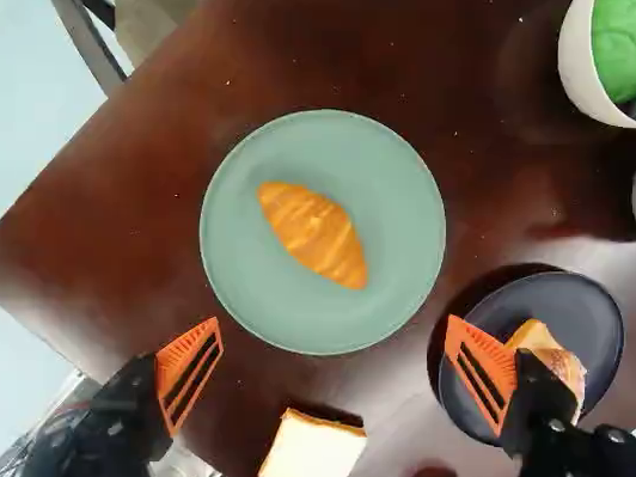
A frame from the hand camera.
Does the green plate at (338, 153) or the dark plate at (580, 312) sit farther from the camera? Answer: The dark plate.
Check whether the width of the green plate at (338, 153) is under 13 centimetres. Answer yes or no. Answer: No.
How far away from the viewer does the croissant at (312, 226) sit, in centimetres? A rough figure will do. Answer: 27 centimetres.
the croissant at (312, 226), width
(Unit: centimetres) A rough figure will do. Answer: 6 centimetres.
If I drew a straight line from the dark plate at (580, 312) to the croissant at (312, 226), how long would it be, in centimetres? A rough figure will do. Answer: 36 centimetres.
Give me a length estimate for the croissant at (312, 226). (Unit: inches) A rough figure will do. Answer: 5 inches.
